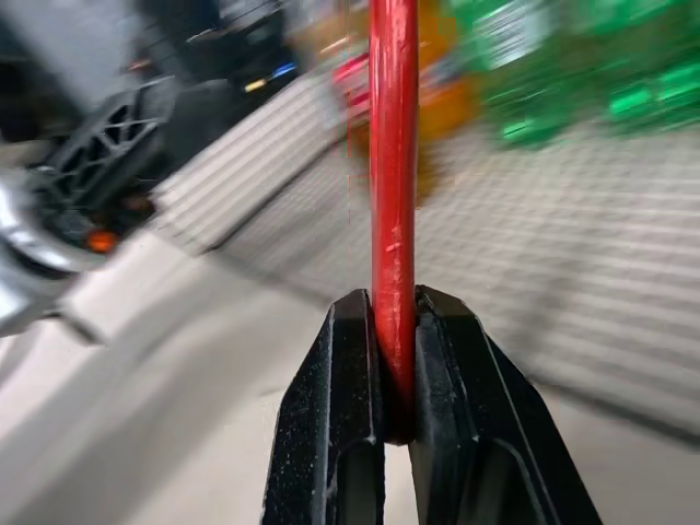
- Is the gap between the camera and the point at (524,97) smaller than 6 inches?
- Nope.
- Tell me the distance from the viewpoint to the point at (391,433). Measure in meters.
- 0.074 meters.
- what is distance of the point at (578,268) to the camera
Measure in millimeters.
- 199 millimeters.
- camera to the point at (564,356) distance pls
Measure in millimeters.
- 168 millimeters.
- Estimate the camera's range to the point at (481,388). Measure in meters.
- 0.063 meters.
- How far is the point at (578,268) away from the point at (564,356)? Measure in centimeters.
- 5.1 centimeters.
